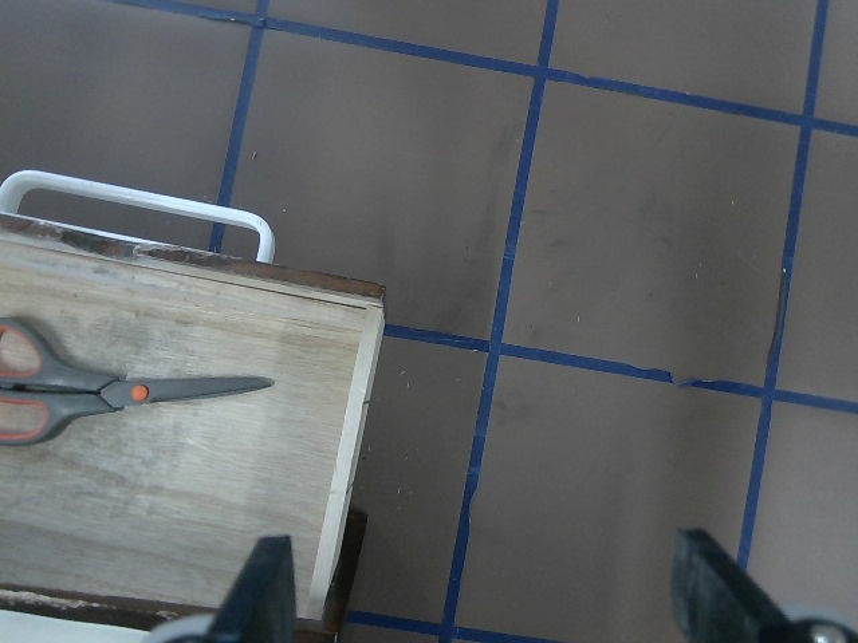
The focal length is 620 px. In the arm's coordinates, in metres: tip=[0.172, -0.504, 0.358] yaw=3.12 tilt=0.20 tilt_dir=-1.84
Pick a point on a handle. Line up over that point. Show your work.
Handle: pixel (22, 181)
Going straight down, the gripper lands at: (429, 430)
Offset right in the picture ≈ -0.248 m
Offset up in the picture ≈ 0.166 m
Picture right, in the arm's axes = (cos(yaw), sin(yaw)) = (cos(3.12), sin(3.12)) = (-1.000, 0.022)
Picture up, in the arm's axes = (-sin(yaw), cos(yaw)) = (-0.022, -1.000)
Move = offset right * picture right + offset up * picture up = -0.248 * (-1.000, 0.022) + 0.166 * (-0.022, -1.000) = (0.244, -0.171) m
New position = tip + move = (0.172, -0.504) + (0.244, -0.171) = (0.416, -0.675) m
Distance to move = sqrt(0.244^2 + (-0.171)^2) = 0.298 m
Lined up already (within 0.02 m)? 0.298 >= 0.02, so no
